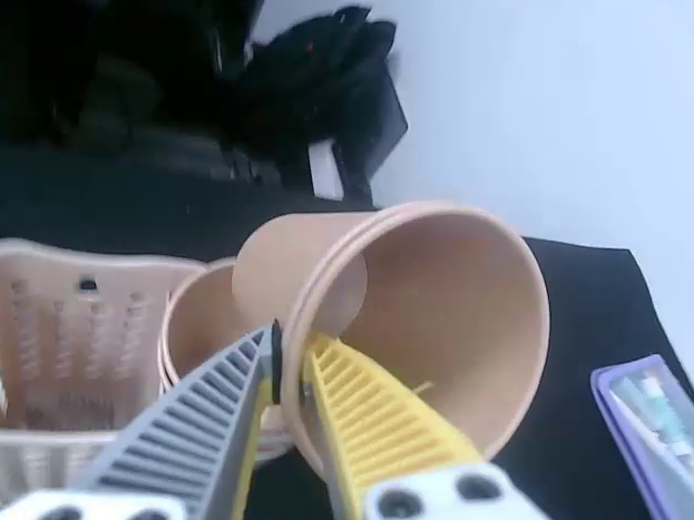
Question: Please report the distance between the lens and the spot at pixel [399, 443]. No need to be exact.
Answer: 9 cm

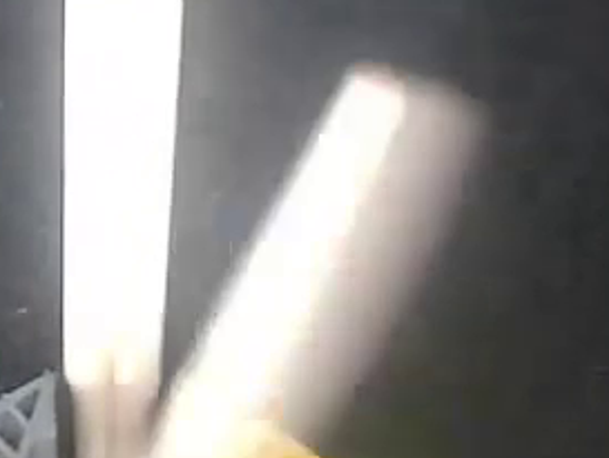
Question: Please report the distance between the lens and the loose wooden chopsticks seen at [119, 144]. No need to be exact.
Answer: 11 cm

